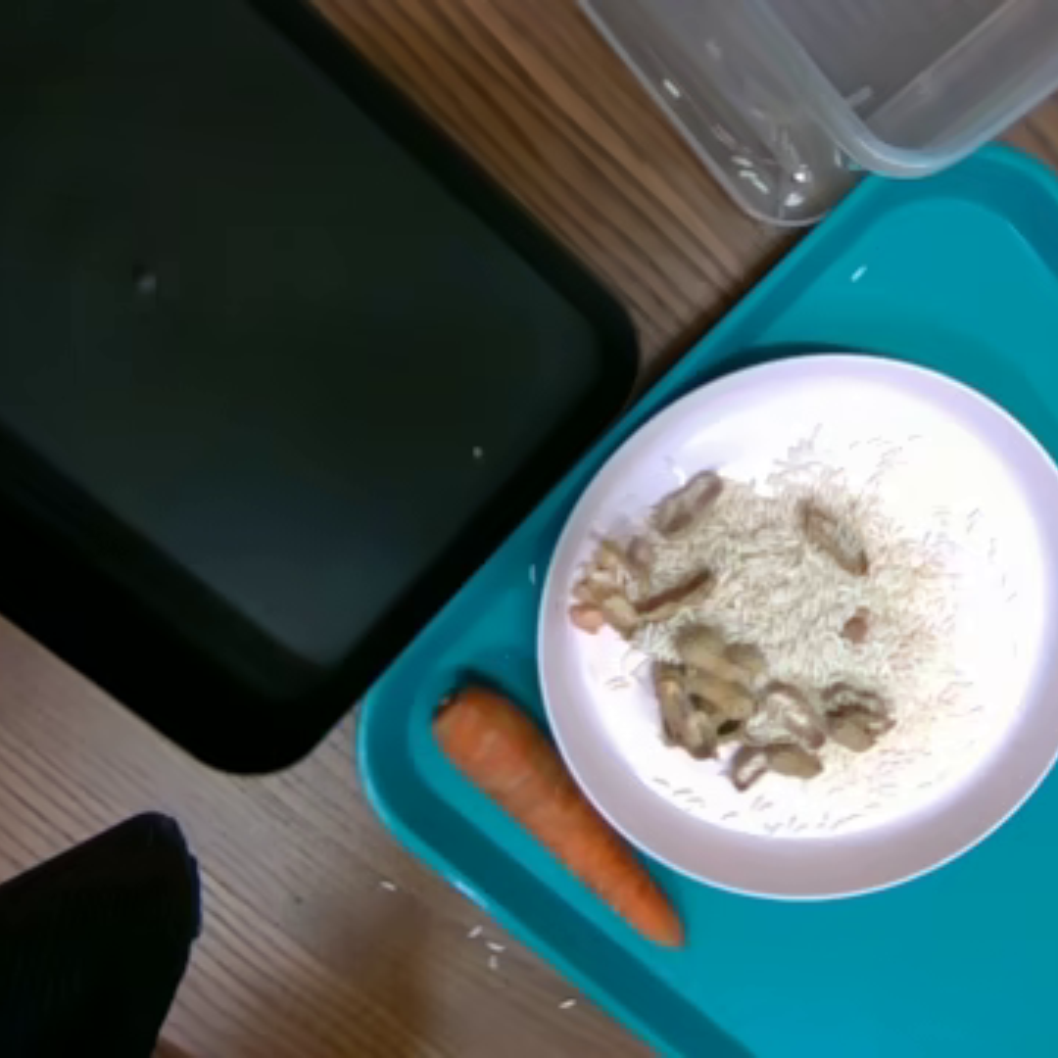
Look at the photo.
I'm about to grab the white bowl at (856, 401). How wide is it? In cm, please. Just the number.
18.7
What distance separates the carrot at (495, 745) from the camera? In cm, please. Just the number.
30.7
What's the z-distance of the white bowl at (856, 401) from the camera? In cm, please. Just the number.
30.9
